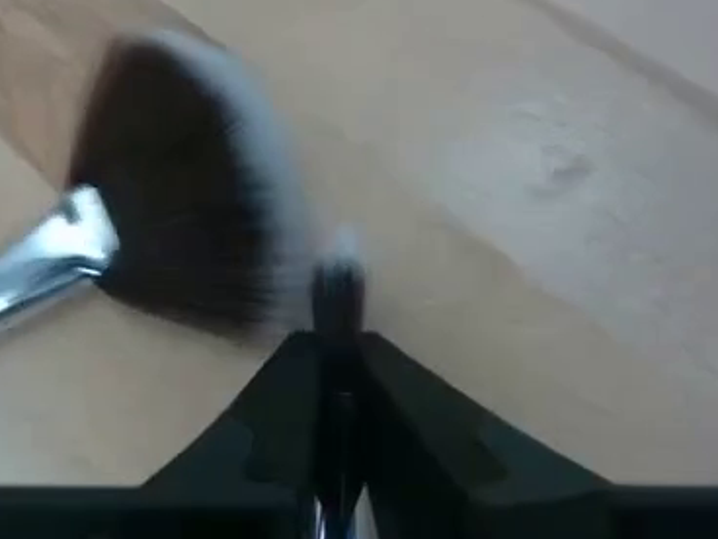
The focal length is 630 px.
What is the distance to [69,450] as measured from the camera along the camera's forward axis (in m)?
0.101

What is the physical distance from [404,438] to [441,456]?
10mm

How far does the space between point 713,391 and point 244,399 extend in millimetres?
65

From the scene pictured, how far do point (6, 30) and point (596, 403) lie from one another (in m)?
0.124

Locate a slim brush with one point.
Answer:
[330, 290]

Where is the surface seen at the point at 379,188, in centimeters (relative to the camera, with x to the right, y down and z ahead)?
(0.3, -1.3, 10.3)

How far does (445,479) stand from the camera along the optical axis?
65 mm

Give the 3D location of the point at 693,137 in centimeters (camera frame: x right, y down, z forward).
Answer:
(4.9, -2.0, 10.0)

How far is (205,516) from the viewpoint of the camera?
0.035 m

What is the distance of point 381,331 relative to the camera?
0.328 feet

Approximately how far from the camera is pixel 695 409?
0.309 ft

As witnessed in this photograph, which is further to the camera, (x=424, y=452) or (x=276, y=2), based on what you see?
(x=276, y=2)

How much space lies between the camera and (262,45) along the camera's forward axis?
0.358 ft

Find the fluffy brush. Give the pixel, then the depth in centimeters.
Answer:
(166, 194), 10.6 centimeters

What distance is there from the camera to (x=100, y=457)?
10.0 cm

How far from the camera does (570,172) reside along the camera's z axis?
10.1 centimetres

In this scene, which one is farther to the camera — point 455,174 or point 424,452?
point 455,174

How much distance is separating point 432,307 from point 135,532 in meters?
0.069
